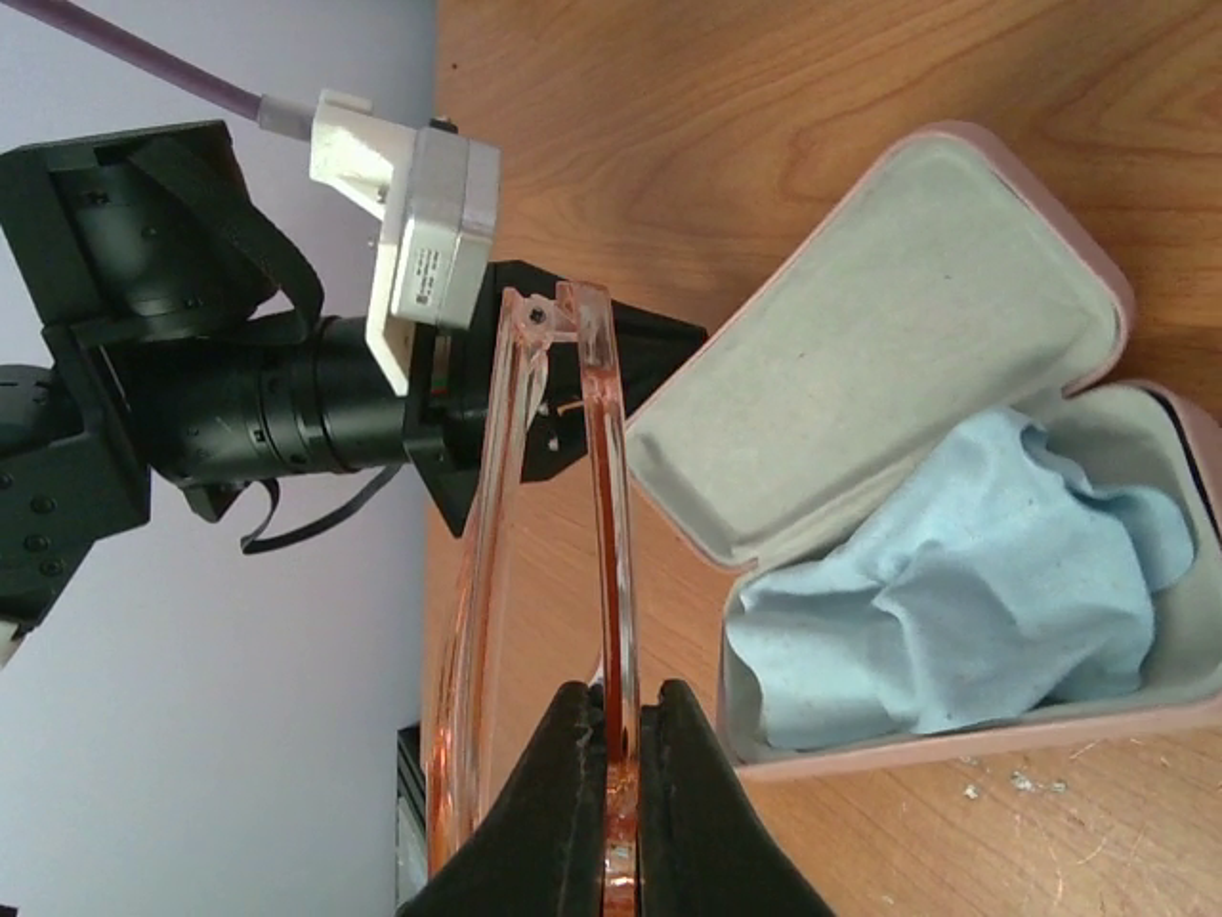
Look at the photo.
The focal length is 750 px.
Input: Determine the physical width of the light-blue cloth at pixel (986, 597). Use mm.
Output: 64 mm
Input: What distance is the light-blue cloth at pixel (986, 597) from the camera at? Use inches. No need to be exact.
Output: 7 in
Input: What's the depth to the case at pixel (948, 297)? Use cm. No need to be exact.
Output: 19 cm
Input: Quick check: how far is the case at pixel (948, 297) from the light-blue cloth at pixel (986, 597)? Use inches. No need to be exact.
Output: 3 in
